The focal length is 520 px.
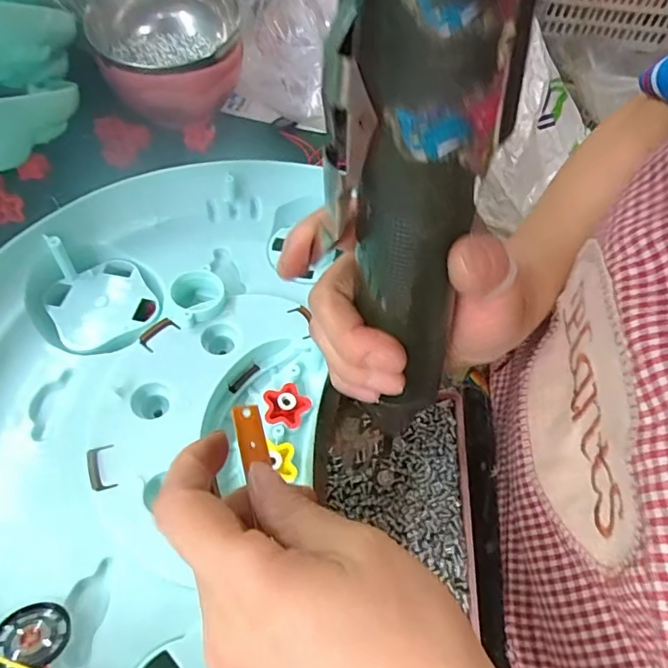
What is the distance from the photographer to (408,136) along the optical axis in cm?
14.4

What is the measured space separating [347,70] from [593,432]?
0.518 ft

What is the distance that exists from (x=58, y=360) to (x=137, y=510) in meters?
0.098

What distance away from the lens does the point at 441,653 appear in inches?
5.67

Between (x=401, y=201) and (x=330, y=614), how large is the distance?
12.1 centimetres

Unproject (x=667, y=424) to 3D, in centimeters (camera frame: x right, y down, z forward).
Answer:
(9.3, 2.5, 14.4)

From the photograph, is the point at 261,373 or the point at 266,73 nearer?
the point at 261,373

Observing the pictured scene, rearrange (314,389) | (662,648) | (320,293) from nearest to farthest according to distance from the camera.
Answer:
(662,648) < (320,293) < (314,389)

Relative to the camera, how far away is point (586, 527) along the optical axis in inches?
7.93

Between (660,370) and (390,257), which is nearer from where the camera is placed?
(660,370)

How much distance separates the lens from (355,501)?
0.294 metres

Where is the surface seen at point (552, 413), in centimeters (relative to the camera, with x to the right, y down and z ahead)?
(10.0, 3.6, 23.6)

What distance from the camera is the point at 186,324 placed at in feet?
0.970

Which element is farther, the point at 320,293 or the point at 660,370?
the point at 320,293

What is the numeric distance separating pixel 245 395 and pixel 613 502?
7.56 inches

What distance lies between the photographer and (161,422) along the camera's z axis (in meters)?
0.267

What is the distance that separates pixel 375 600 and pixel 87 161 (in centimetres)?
41.1

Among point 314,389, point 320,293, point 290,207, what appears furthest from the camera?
point 290,207

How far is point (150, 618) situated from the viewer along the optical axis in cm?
22.1

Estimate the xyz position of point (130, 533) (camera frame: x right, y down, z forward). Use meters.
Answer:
(-0.093, 0.092, 0.237)

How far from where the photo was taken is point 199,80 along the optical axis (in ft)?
1.330

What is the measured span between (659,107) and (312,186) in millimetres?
207

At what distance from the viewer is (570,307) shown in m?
0.235
